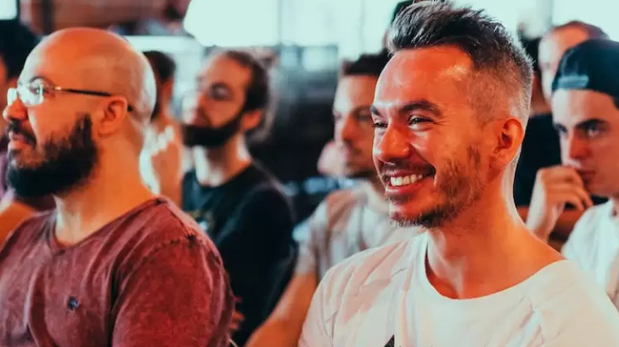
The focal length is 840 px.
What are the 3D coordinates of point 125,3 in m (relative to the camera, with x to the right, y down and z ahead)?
(-0.75, -0.69, 3.45)

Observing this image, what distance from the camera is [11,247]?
174cm

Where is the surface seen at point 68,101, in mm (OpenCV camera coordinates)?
(-467, -140, 1642)

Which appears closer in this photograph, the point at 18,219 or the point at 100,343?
the point at 100,343

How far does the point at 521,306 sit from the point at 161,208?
72 centimetres

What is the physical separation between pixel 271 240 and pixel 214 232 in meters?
0.19

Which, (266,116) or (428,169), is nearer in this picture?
(428,169)

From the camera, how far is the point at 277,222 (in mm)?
2565

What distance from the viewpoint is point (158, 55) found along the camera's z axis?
122 inches

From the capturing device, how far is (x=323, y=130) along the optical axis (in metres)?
3.41

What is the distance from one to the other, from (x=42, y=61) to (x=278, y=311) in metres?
1.10

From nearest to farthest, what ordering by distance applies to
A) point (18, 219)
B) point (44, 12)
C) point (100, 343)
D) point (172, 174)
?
point (100, 343) < point (18, 219) < point (172, 174) < point (44, 12)

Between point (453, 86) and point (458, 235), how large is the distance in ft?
0.74

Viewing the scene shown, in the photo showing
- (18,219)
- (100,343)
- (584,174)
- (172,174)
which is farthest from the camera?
(172,174)

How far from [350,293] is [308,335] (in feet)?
0.37

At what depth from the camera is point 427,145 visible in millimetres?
1238

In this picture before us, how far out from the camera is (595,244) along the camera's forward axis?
1947 millimetres

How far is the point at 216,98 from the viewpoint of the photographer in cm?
293

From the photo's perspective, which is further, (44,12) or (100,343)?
(44,12)

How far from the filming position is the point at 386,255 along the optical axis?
1456 mm

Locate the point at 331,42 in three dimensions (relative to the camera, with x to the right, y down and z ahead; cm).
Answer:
(9, -53, 345)

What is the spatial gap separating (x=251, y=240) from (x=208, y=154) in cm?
43

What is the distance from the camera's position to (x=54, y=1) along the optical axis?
131 inches
